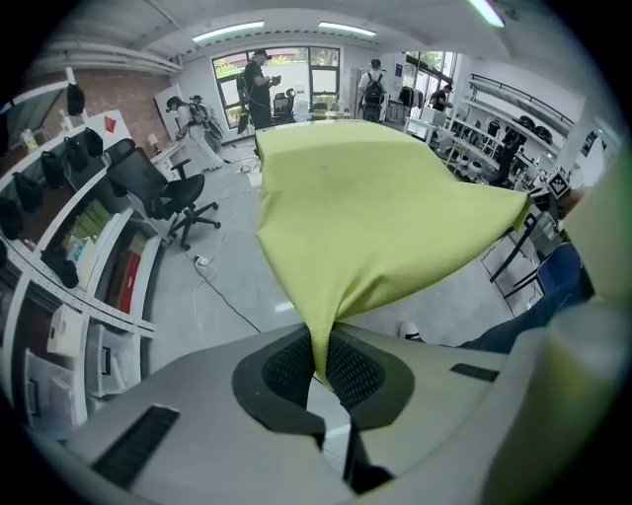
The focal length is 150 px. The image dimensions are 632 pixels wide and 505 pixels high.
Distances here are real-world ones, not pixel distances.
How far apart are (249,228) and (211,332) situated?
1209 millimetres

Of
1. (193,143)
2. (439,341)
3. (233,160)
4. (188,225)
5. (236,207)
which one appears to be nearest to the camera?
(439,341)

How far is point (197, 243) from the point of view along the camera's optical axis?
1644 millimetres

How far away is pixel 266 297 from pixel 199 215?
182.6cm

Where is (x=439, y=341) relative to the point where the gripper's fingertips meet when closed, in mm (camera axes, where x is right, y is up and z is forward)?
(1030, -740, 852)

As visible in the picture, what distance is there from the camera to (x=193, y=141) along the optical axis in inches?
96.15

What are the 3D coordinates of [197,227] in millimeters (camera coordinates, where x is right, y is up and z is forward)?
(-1720, 314, 1816)

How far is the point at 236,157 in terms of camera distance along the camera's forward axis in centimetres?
344.3

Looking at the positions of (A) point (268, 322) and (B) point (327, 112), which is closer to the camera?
(A) point (268, 322)

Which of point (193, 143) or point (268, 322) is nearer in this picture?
point (268, 322)

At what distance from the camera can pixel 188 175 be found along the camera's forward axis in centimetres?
266.4

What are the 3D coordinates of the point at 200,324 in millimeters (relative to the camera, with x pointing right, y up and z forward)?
(-1061, -687, 1078)

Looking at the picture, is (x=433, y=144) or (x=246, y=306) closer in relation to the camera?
(x=246, y=306)

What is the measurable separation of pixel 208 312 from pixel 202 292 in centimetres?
23.4

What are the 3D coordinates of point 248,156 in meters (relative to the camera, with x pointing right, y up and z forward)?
(-1.825, 2.433, 3.372)

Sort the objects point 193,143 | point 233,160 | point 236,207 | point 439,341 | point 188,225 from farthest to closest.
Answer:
point 233,160 > point 193,143 > point 236,207 > point 188,225 > point 439,341

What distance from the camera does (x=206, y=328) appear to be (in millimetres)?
1062

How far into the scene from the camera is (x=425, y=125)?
2135 millimetres

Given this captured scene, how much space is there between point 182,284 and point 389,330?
2.095 meters

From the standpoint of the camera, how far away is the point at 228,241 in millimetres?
1639

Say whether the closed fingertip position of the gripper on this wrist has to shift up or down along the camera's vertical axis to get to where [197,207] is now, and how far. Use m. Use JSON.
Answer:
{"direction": "up", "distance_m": 0.760}

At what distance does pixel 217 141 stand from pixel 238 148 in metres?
0.949

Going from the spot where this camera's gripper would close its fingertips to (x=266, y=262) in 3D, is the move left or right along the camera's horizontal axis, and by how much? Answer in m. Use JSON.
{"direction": "left", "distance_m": 0.528}

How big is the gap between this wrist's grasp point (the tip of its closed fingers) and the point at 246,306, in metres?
1.326

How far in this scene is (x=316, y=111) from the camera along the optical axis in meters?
2.091

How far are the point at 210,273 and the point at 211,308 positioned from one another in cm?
38.8

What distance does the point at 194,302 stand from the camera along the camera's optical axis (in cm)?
119.6
